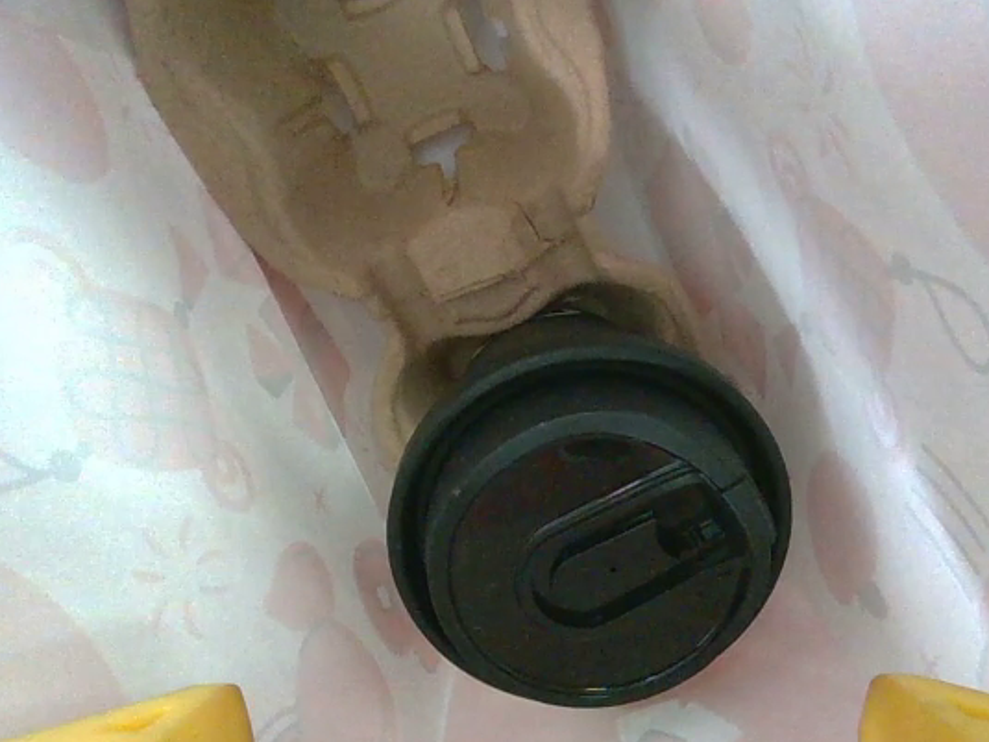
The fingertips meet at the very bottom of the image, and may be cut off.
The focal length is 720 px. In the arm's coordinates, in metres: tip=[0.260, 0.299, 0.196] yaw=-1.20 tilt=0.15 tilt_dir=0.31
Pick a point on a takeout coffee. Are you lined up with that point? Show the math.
Takeout coffee: at (590, 541)
Where the gripper would land: (552, 545)
Error right in the image ≈ 0.008 m
Error up in the image ≈ 0.000 m
Image right, in the arm's axes = (cos(yaw), sin(yaw)) = (cos(-1.20), sin(-1.20)) = (0.362, -0.932)
Image up, in the arm's axes = (-sin(yaw), cos(yaw)) = (0.932, 0.362)
Move = error right * image right + error up * image up = 0.008 * (0.362, -0.932) + 0.000 * (0.932, 0.362) = (0.003, -0.007) m
New position = tip + move = (0.260, 0.299) + (0.003, -0.007) = (0.263, 0.292) m
Distance to move = sqrt(0.003^2 + (-0.007)^2) = 0.008 m
Lined up (within 0.02 m)? 0.008 < 0.02, so yes
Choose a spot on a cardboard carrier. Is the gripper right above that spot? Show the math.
Cardboard carrier: at (363, 128)
Where the gripper would land: (552, 545)
Error right in the image ≈ -0.054 m
Error up in the image ≈ 0.091 m
Image right, in the arm's axes = (cos(yaw), sin(yaw)) = (cos(-1.20), sin(-1.20)) = (0.362, -0.932)
Image up, in the arm's axes = (-sin(yaw), cos(yaw)) = (0.932, 0.362)
Move = error right * image right + error up * image up = -0.054 * (0.362, -0.932) + 0.091 * (0.932, 0.362) = (0.065, 0.083) m
New position = tip + move = (0.260, 0.299) + (0.065, 0.083) = (0.325, 0.382) m
Distance to move = sqrt(0.065^2 + 0.083^2) = 0.105 m
Lined up (within 0.02 m)? 0.105 >= 0.02, so no
